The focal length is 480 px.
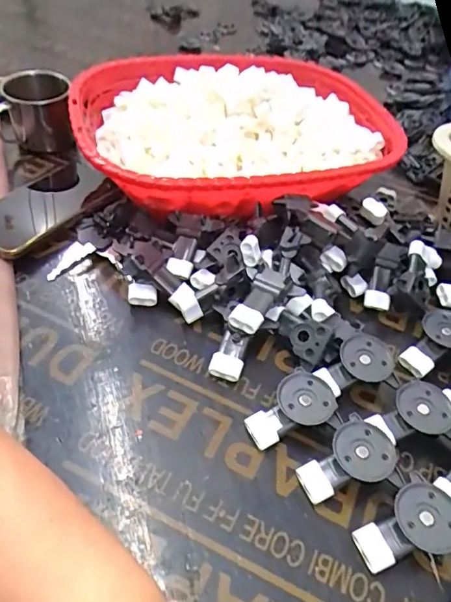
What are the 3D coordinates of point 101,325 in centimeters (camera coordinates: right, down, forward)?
(-10.9, 2.1, 41.9)

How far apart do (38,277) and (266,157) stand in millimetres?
278

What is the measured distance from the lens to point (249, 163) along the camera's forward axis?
53.7 centimetres

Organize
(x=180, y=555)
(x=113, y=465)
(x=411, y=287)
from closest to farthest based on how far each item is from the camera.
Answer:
(x=180, y=555)
(x=113, y=465)
(x=411, y=287)

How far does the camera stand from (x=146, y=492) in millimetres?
328

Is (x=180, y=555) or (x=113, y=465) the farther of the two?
(x=113, y=465)

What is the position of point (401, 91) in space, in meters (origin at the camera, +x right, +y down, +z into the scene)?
(0.297, -0.354, 0.805)

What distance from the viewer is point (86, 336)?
1.351 ft

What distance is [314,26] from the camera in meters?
0.950

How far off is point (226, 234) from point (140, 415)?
0.186m

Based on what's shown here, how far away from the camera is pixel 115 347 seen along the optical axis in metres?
0.404

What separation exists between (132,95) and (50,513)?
44.5cm

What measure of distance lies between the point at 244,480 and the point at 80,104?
1.345 feet

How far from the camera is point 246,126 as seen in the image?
554mm

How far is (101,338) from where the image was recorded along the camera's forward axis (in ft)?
1.340

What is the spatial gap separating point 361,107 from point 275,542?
1.625 feet

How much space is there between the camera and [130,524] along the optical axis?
0.314 m

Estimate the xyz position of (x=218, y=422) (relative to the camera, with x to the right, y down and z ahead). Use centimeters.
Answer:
(-0.6, 9.4, 36.9)

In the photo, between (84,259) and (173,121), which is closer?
(84,259)

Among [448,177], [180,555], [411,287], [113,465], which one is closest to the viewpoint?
[180,555]

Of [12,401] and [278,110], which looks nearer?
[12,401]

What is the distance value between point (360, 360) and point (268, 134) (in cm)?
29.5

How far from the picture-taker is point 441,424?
0.360 metres
